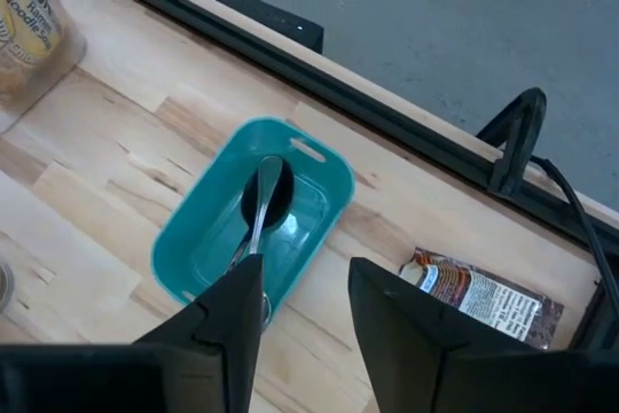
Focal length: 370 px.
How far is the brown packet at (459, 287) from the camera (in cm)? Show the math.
Real span ~ 12.6 cm
Edge pixels: (404, 264), (554, 327)
Span in pixels = sqrt((554 - 404)**2 + (327 - 264)**2) = 163 px
Distance = focal length * real span / span in pixels = 370 * 12.6 / 163 = 28.6 cm
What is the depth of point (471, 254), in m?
0.315
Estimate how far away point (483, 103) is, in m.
1.253
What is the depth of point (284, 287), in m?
0.300
